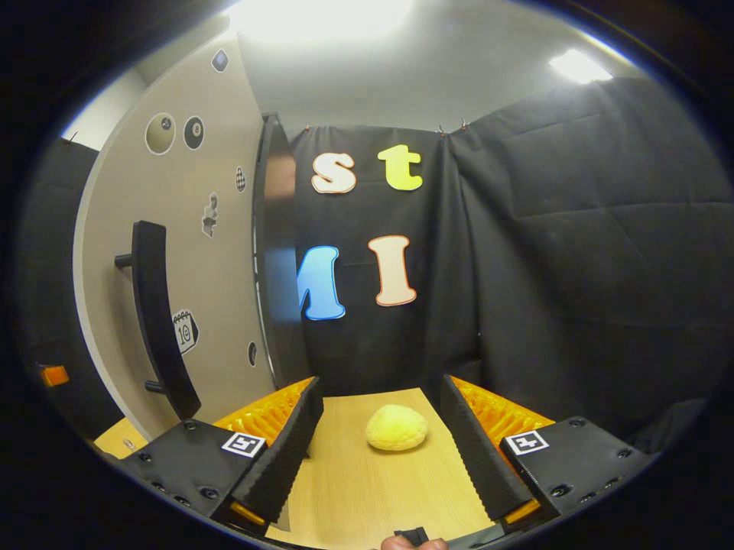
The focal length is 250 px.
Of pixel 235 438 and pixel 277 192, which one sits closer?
pixel 235 438

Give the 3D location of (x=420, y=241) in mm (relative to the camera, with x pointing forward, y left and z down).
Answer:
(980, -218, -156)

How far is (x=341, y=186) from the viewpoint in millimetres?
948

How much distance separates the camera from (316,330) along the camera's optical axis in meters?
0.878

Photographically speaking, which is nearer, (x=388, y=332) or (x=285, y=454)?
(x=285, y=454)

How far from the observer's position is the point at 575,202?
52.4cm

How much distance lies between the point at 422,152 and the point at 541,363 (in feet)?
3.776

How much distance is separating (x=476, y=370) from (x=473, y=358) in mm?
57

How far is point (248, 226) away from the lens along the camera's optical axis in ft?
1.180

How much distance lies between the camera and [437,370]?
3.035 ft

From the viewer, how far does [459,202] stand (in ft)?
3.179

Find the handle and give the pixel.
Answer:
[157,321]

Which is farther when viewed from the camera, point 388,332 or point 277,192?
point 388,332

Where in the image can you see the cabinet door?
(196,253)

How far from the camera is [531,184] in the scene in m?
0.669

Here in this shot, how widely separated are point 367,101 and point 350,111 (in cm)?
14.8

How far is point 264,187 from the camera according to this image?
376 millimetres

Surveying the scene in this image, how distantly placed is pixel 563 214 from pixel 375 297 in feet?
2.508

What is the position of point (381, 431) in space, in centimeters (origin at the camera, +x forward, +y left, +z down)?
(50.7, -3.2, 45.5)
